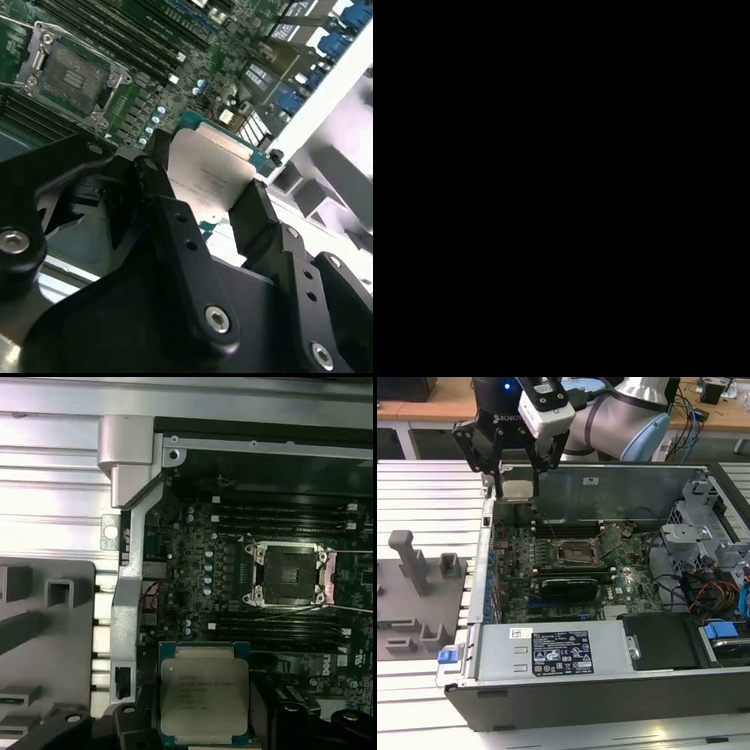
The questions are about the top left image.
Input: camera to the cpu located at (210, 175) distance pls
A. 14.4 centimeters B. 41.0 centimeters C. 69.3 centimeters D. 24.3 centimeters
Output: A
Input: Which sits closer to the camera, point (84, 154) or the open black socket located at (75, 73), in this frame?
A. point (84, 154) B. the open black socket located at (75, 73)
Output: A
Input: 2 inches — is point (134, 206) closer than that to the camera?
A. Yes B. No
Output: B
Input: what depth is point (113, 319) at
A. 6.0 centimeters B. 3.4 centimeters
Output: A
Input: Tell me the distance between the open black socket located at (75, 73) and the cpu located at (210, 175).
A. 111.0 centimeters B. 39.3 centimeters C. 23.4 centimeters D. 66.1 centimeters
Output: C
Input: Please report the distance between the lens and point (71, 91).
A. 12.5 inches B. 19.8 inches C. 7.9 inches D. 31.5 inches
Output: A
